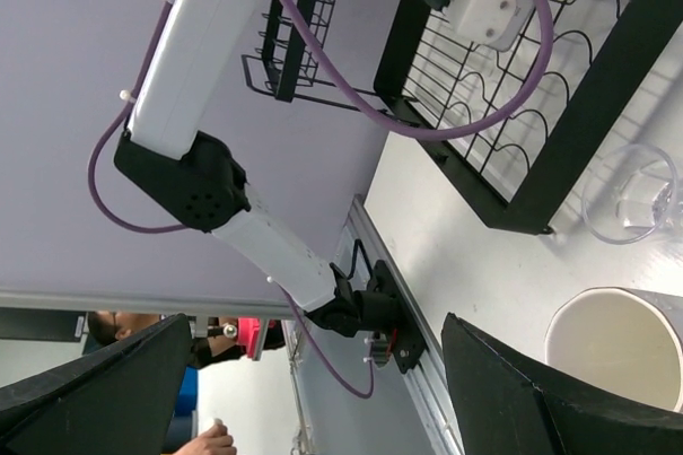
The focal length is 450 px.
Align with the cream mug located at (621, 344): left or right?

right

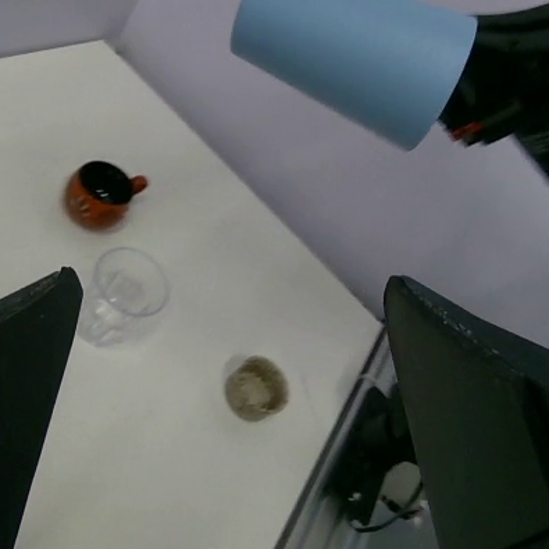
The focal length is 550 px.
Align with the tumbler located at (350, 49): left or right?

right

